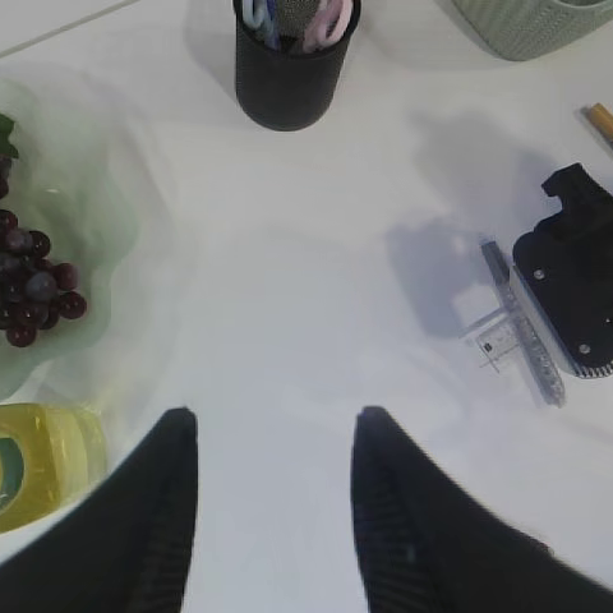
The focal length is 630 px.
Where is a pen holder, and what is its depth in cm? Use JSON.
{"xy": [285, 88], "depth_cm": 43.9}
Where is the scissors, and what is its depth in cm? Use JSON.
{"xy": [325, 31], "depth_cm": 40.6}
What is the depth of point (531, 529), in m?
0.443
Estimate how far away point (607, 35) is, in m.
0.535
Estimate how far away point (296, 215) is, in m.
0.486
